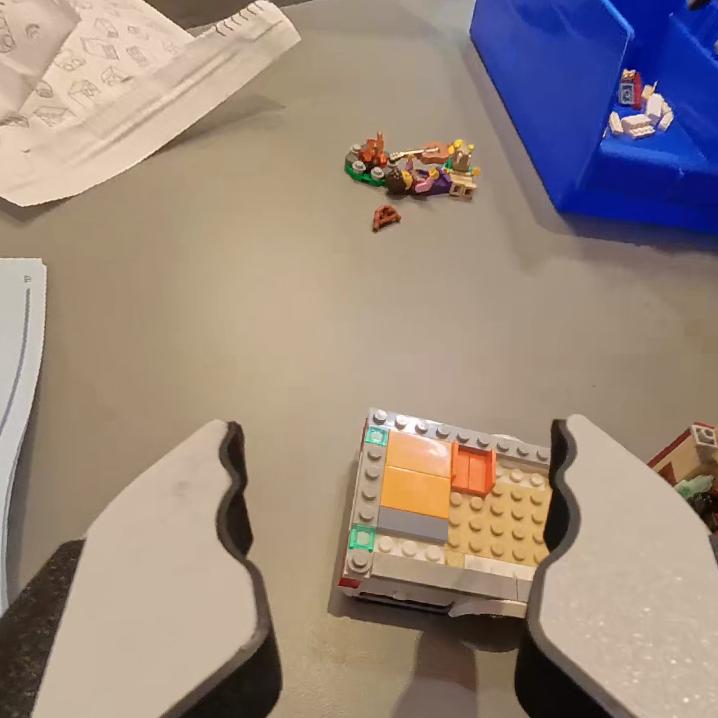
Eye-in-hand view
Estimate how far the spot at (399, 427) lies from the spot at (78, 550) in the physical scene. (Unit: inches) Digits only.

4.9

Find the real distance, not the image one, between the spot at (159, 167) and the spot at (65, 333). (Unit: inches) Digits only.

4.9

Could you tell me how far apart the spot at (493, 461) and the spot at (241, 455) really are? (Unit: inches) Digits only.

4.0

